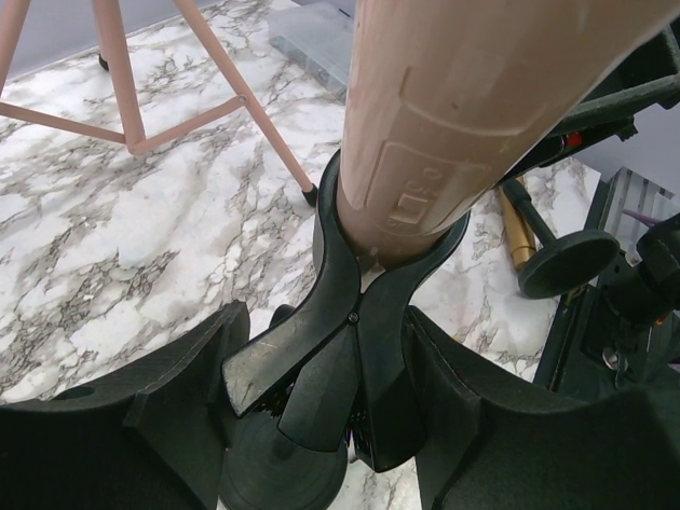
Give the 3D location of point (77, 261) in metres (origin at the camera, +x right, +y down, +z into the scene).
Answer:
(-0.252, 0.006, 0.403)

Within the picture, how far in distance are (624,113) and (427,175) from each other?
0.10m

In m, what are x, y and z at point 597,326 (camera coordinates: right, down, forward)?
(0.305, 0.084, 0.494)

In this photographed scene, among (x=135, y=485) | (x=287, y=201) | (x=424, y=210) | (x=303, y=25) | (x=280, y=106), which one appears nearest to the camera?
(x=135, y=485)

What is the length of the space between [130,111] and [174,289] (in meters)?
0.18

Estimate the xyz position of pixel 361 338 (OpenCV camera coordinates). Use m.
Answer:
(0.005, 0.021, 0.109)

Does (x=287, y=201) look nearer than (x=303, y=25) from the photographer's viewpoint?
Yes

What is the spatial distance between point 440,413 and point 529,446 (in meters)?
0.04

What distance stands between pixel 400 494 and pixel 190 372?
0.32 m

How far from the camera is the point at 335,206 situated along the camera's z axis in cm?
11.9

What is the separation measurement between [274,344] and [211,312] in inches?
12.56

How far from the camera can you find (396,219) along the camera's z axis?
98mm

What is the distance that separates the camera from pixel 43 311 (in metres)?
0.37

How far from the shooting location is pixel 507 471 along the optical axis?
57 mm

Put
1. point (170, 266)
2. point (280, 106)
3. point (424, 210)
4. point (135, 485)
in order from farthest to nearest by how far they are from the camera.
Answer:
point (280, 106)
point (170, 266)
point (424, 210)
point (135, 485)

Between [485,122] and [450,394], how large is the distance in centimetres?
4.9

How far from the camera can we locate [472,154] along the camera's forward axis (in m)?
0.07

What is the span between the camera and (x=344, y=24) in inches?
27.99

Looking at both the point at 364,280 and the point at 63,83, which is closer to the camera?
the point at 364,280

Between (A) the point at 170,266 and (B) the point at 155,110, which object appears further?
(B) the point at 155,110

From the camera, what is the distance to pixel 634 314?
489mm

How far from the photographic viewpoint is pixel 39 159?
463 millimetres

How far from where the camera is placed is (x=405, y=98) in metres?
0.07
